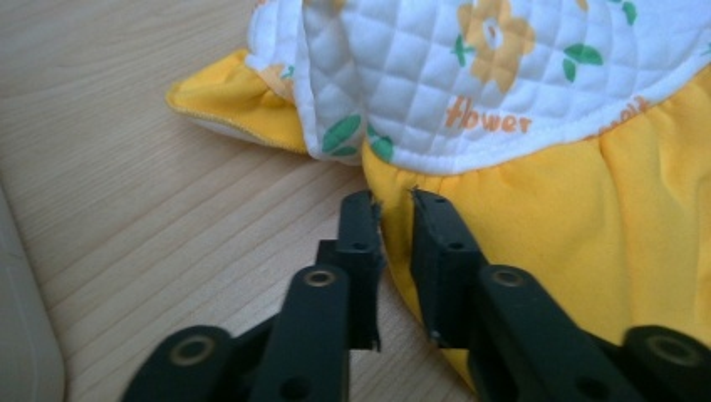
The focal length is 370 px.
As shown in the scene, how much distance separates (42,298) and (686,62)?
0.247 meters

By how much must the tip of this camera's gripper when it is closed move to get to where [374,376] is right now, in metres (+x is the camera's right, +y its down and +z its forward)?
(-0.004, 0.047, 0.000)

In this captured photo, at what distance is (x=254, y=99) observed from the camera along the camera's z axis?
0.135 meters

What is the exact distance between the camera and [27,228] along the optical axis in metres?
0.141

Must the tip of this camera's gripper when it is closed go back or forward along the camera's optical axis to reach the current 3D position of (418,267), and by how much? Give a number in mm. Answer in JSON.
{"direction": "back", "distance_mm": 23}

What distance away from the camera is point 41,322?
11.8cm

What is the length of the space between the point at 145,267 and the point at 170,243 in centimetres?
1.2

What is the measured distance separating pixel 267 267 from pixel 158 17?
0.151m

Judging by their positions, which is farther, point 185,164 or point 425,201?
point 185,164

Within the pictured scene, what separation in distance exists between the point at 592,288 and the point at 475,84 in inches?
2.70

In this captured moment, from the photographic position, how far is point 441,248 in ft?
0.245

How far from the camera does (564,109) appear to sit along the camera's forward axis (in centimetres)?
11.4

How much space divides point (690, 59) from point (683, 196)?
0.201ft

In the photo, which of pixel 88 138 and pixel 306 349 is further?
pixel 88 138

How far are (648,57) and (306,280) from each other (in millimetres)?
142

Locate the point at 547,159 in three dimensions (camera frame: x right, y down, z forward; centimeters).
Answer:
(5.7, -1.2, 10.8)

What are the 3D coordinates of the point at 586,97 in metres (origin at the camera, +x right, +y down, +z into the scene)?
(0.074, -0.033, 0.115)

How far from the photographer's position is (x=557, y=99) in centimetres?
11.2

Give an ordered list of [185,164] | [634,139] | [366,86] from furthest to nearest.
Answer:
[185,164]
[634,139]
[366,86]

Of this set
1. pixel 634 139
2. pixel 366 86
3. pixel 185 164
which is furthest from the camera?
pixel 185 164

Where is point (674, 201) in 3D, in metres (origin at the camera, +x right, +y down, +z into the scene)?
(0.092, 0.000, 0.104)

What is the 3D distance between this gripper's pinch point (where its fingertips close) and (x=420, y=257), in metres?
0.026

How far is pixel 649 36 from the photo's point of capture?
0.127 metres

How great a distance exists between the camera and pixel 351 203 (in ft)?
0.320

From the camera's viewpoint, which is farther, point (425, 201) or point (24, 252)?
point (24, 252)

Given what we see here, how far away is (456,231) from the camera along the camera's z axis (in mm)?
80

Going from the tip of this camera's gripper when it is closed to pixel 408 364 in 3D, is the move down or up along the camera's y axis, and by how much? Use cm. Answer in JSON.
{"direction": "down", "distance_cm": 4.4}
